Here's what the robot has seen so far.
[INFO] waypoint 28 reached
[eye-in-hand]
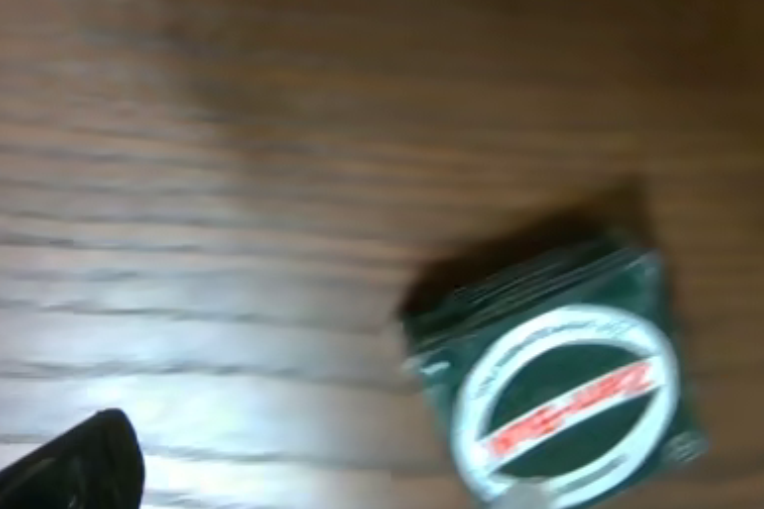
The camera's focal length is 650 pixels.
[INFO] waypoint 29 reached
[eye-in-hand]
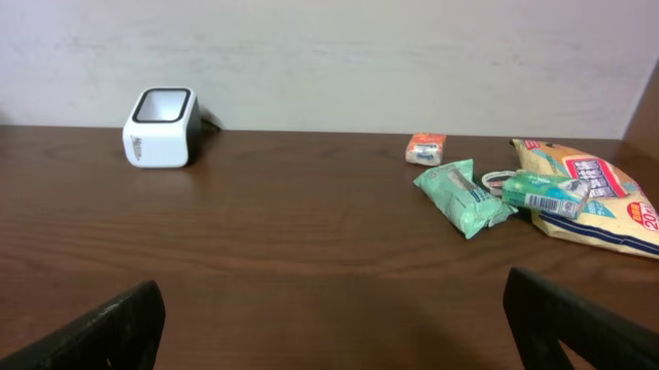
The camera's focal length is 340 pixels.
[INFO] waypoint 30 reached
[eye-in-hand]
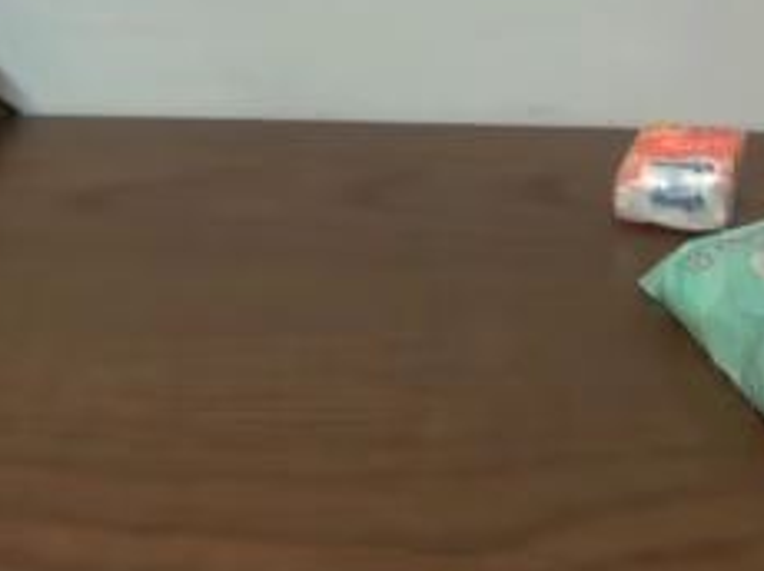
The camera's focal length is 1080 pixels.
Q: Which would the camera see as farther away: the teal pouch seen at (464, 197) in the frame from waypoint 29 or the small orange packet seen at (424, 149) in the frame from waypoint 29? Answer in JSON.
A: {"value": "small orange packet"}
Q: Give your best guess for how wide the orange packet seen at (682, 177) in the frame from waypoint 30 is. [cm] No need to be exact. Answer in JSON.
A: {"value_cm": 5}
